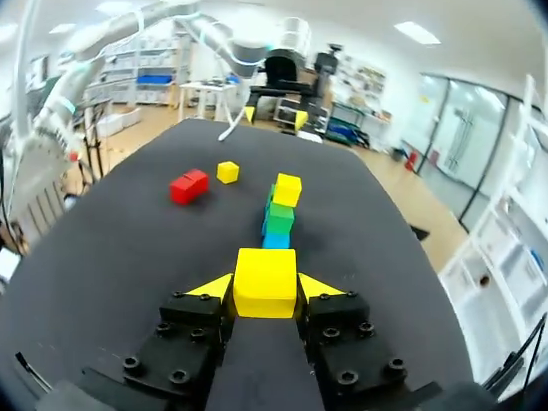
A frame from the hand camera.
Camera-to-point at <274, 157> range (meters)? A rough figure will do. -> The camera is 0.6m from the point at <274, 157>.
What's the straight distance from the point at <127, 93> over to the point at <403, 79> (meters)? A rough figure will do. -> That's roughly 6.3m.
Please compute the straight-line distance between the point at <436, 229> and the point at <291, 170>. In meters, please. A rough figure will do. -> About 2.6m, straight-line.
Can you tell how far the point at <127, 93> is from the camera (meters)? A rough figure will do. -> The point at <127, 93> sits about 3.4m away.
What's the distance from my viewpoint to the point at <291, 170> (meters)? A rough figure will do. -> It's roughly 0.5m from the lens.
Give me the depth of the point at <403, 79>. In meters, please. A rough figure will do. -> About 3.6m.
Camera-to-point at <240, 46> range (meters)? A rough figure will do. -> It's about 0.4m away.
